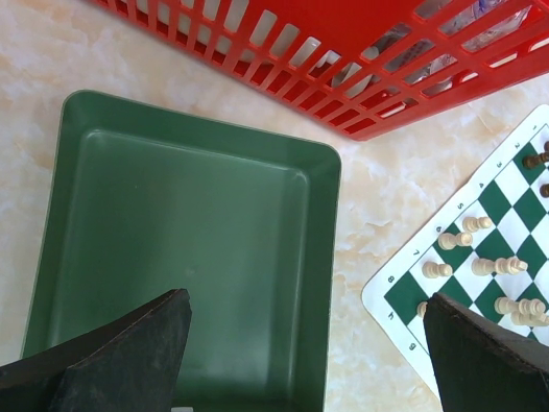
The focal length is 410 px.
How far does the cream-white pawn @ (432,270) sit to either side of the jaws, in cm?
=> Something like 12.0 cm to the right.
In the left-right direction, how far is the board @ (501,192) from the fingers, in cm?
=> Best guess: 20.8 cm to the right.
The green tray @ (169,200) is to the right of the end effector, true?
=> no
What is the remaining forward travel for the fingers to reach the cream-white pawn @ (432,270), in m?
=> About 0.152 m, forward only.
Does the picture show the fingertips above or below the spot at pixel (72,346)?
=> In the picture, the fingertips are above the spot at pixel (72,346).
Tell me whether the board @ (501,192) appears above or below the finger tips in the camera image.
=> The board @ (501,192) appears above the finger tips in the camera image.
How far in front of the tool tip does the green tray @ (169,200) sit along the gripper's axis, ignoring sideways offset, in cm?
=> 14.7 cm.
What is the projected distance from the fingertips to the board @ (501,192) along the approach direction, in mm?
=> The board @ (501,192): 245 mm.
